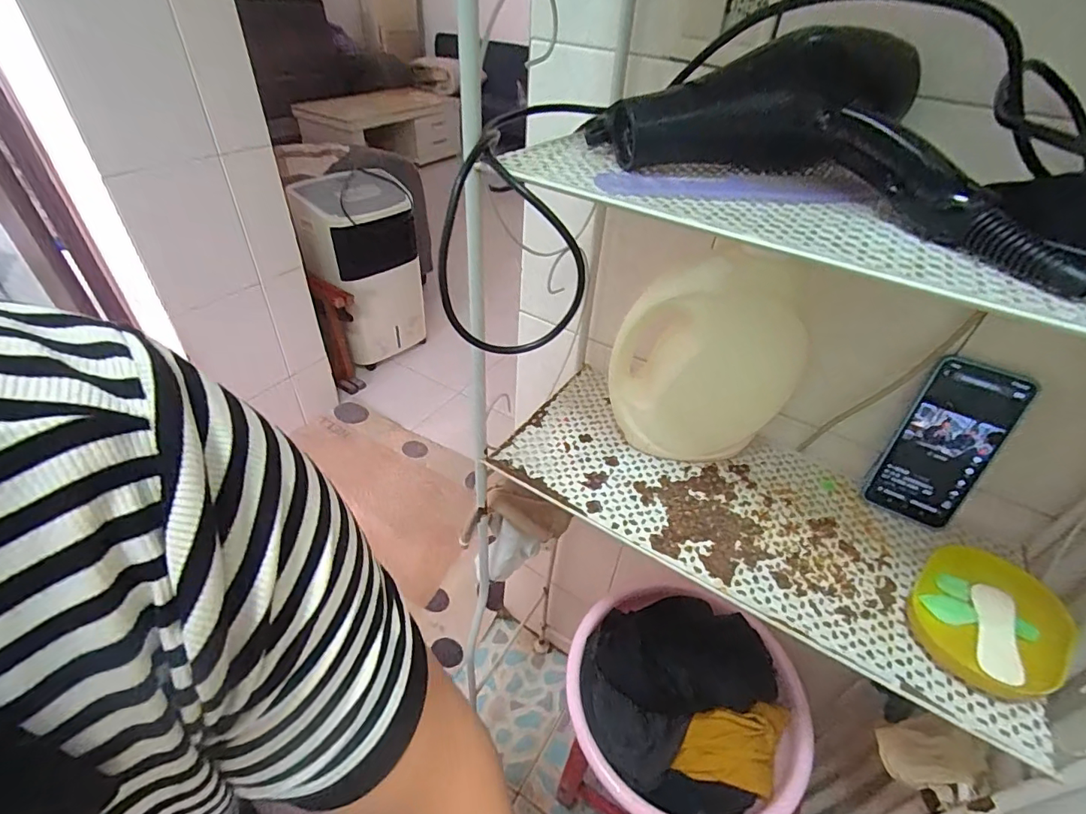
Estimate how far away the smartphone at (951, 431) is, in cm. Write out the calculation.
Opposite edges: (997, 367), (901, 515)
Actual size across the line of sight ≈ 17.8 cm
Apparent size = sqrt((997 - 901)^2 + (515 - 367)^2) = 176 px
Focal length ≈ 500 px
Distance from the camera = focal length * actual size / apparent size = 500 * 17.8 / 176 = 50.6 cm
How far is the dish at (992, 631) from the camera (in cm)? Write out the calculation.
Opposite edges: (917, 574), (1068, 674)
Actual size across the line of sight ≈ 15.5 cm
Apparent size = sqrt((1068 - 917)^2 + (674 - 574)^2) = 181 px
Distance from the camera = focal length * actual size / apparent size = 500 * 15.5 / 181 = 42.8 cm
